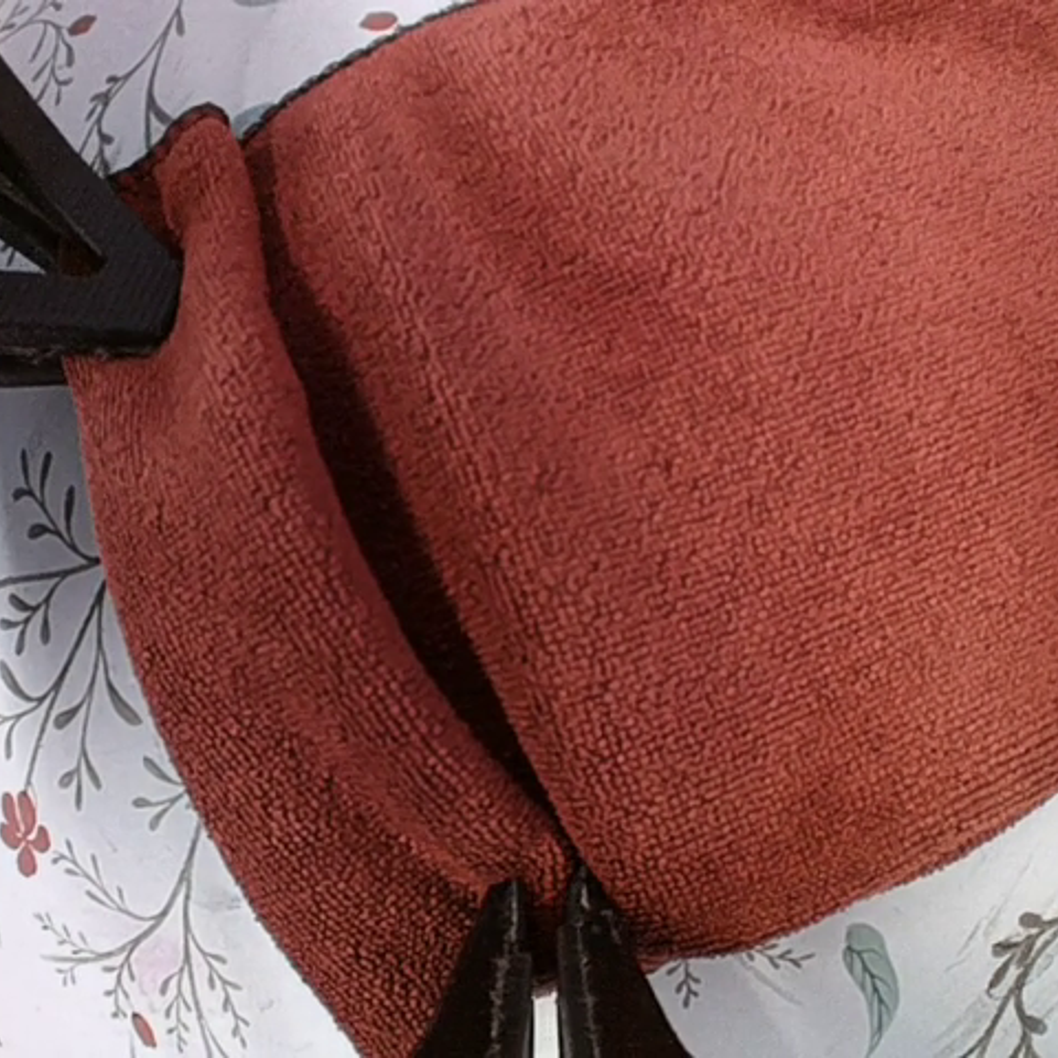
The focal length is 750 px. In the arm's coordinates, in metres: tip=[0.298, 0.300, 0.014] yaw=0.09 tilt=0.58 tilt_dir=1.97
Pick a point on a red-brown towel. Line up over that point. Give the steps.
Red-brown towel: pixel (671, 452)
Going straight down, the gripper lands at: (545, 908)
Gap right in the picture ≈ 0.017 m
Gap up in the picture ≈ 0.060 m
Picture right, in the arm's axes = (cos(yaw), sin(yaw)) = (cos(0.09), sin(0.09)) = (0.996, 0.090)
Picture up, in the arm's axes = (-sin(yaw), cos(yaw)) = (-0.090, 0.996)
Move = gap right × picture right + gap up × picture up = 0.017 × (0.996, 0.090) + 0.060 × (-0.090, 0.996) = (0.012, 0.061) m
Target = tip + move = (0.298, 0.300) + (0.012, 0.061) = (0.310, 0.361) m
Length of the move = √(0.012² + 0.061²) = 0.062 m
Lined up already (within 0.02 m)? 0.062 ≥ 0.02, so no
